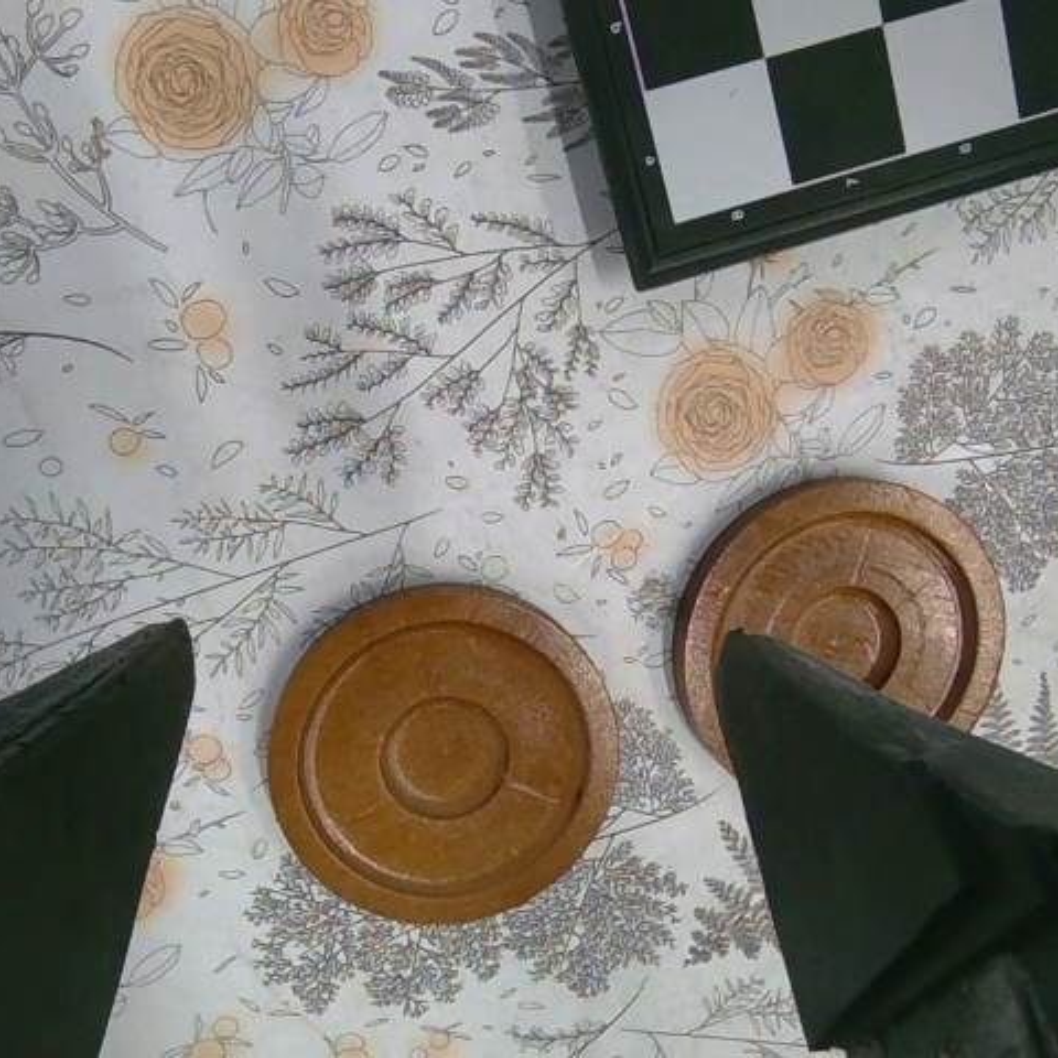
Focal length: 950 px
Query: How far off is the coppery coaster near (441, 737) from whoever took this picture? Give it in cm. Roughly is fine.
Result: approximately 30 cm
Query: Would you mind estimating how wide the coppery coaster near (441, 737) is? Give it in cm. Roughly is fine.
Result: approximately 11 cm
